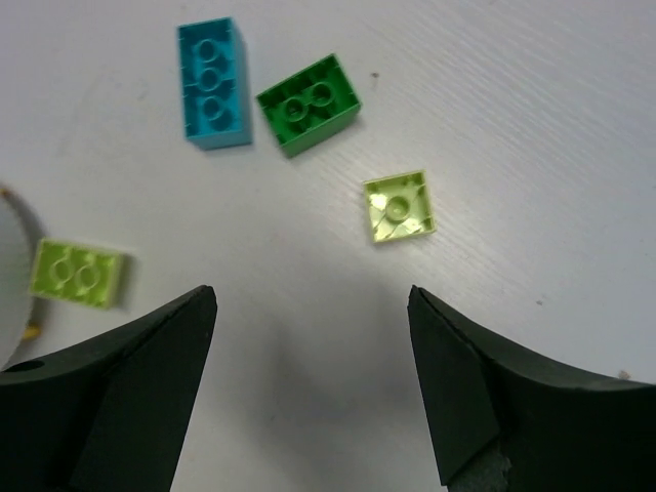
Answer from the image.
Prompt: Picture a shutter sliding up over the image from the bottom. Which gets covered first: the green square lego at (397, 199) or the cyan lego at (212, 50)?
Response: The green square lego

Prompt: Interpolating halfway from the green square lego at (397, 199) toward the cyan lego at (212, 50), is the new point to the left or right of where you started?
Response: Left

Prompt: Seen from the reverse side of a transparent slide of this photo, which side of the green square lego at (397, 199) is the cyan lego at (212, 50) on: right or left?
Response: Right

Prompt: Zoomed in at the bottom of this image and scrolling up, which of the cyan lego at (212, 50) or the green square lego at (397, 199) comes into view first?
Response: The green square lego

